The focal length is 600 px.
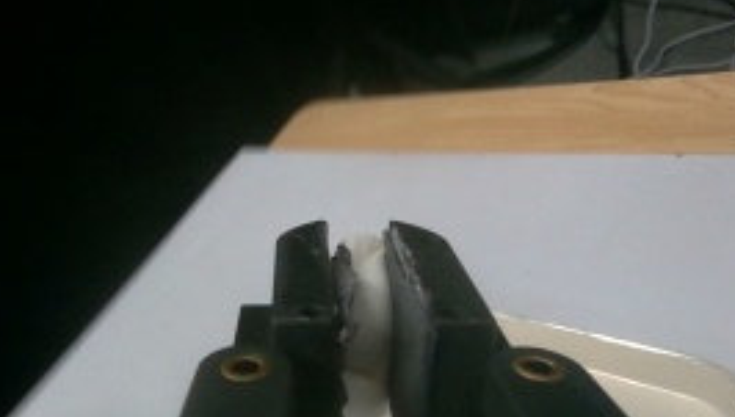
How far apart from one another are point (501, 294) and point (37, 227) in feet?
2.763

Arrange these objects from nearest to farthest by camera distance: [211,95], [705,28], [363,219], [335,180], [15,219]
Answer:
[363,219]
[335,180]
[15,219]
[211,95]
[705,28]

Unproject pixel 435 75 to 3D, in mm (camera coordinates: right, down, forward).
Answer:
(158, -321, 1512)

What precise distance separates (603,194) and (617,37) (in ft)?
4.464

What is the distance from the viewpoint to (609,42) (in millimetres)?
1560

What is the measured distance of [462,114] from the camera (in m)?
0.511

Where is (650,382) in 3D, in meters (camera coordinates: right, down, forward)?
(0.116, 0.072, 0.259)

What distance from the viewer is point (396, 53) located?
1479 millimetres

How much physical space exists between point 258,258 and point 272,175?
108mm

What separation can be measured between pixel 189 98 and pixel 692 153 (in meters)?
0.909

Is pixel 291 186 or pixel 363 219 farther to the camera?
pixel 291 186

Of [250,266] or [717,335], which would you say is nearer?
[717,335]

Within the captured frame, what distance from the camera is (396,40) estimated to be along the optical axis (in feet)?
4.853

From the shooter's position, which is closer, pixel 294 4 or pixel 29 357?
pixel 29 357

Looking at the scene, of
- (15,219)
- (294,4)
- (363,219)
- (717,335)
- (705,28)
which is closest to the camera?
(717,335)

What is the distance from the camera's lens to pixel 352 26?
1395 mm

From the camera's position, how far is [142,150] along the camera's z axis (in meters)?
1.037

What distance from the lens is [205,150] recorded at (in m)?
1.128

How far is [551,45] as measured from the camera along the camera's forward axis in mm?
1561

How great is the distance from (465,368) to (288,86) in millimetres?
1228

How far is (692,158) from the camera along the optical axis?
1.130ft

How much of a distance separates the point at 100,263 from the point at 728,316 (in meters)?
0.949

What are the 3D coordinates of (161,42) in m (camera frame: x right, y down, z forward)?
(-0.368, -0.295, 1.051)
